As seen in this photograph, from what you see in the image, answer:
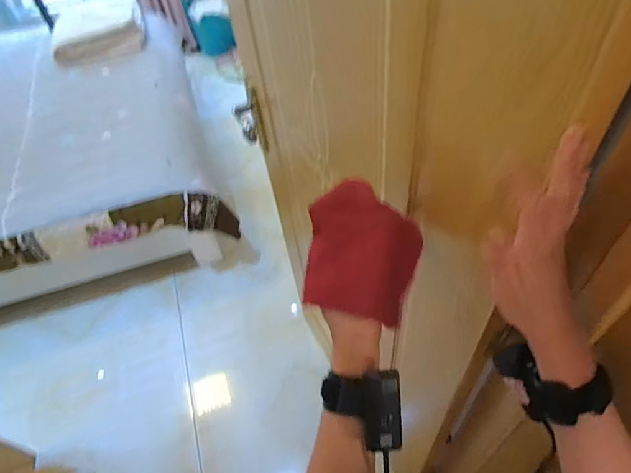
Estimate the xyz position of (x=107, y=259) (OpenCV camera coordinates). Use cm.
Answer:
(-79.3, 9.5, 165.6)

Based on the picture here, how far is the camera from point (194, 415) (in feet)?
4.367

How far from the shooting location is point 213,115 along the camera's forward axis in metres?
2.555

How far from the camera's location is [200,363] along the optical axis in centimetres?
155.6

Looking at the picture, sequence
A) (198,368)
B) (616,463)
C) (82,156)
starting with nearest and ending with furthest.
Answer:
1. (616,463)
2. (198,368)
3. (82,156)

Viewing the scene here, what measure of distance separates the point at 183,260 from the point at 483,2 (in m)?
1.704

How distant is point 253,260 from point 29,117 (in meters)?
1.100

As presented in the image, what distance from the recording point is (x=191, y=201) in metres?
1.543

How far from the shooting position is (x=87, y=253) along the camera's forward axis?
1.591 metres

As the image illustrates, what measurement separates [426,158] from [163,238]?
1.427m

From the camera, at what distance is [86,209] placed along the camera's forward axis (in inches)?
60.41

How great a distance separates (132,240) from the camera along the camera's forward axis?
1.612 metres

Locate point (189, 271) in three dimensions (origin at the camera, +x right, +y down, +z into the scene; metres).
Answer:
(-0.536, 0.160, 1.826)

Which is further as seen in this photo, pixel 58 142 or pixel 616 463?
pixel 58 142

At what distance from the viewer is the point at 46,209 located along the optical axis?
1507 mm

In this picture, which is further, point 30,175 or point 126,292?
point 126,292

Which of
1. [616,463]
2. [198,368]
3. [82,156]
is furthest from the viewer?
[82,156]

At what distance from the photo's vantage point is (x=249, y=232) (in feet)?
6.186

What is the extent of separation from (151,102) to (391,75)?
1.735 meters

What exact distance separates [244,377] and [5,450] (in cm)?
66.1

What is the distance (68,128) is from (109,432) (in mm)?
1221

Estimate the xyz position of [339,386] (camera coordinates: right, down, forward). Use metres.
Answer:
(0.025, 0.147, 0.385)

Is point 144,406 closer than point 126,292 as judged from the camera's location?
Yes
